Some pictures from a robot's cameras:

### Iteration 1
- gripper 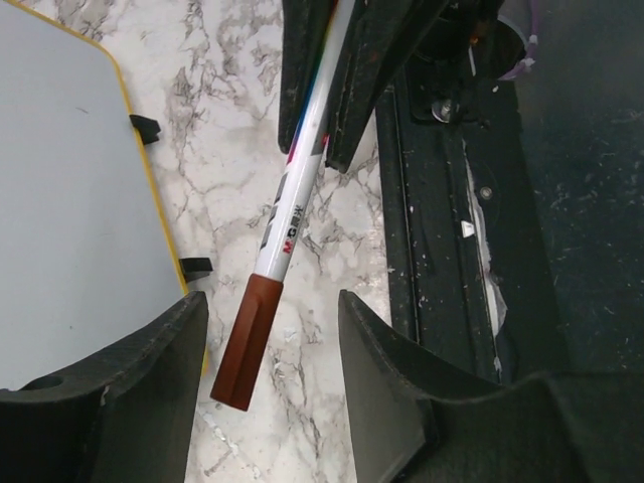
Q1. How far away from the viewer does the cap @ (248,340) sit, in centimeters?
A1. 12.5

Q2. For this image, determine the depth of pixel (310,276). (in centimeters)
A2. 39.3

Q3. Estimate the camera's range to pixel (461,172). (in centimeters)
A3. 44.1


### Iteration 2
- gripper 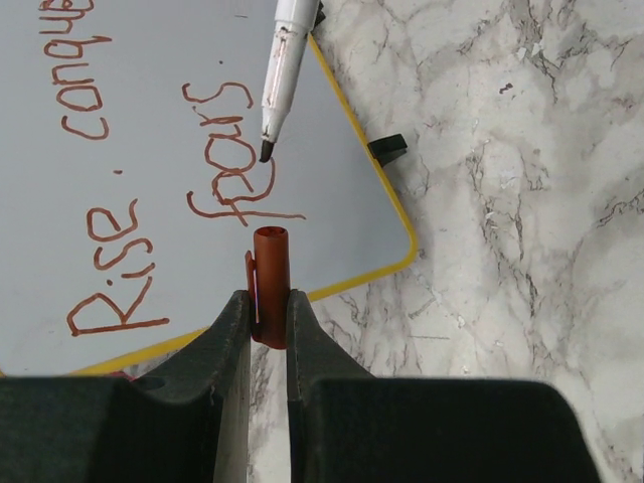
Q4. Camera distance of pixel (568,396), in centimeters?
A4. 30.1

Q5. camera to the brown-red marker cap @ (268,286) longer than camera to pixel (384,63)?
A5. no

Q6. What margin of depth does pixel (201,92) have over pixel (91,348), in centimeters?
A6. 9.3

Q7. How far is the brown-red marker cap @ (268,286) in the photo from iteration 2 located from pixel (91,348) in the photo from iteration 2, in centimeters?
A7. 14.2

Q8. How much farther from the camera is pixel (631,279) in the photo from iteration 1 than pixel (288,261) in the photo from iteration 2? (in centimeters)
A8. 27.2

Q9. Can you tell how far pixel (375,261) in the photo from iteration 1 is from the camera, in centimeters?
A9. 40.2

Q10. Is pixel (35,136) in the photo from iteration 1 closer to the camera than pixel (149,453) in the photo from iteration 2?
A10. no

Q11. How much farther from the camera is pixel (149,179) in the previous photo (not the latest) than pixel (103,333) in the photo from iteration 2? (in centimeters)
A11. 16.0

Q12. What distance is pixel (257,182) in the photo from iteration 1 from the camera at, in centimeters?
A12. 42.3

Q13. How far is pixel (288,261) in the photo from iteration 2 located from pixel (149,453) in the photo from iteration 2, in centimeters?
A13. 10.0

